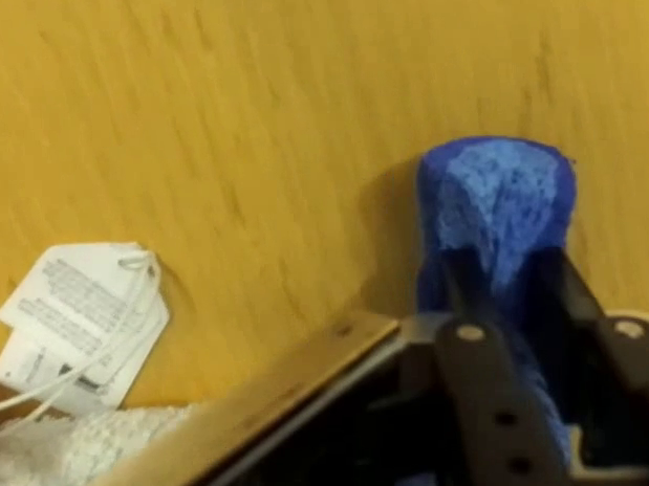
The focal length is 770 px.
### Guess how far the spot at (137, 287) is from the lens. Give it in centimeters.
approx. 19.6 cm

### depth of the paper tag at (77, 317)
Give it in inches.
approx. 7.8 in

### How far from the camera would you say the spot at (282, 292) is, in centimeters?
approx. 19.7 cm

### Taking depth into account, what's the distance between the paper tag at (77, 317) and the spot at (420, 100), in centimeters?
approx. 10.1 cm

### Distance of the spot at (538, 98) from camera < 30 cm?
yes

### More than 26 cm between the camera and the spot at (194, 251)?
no

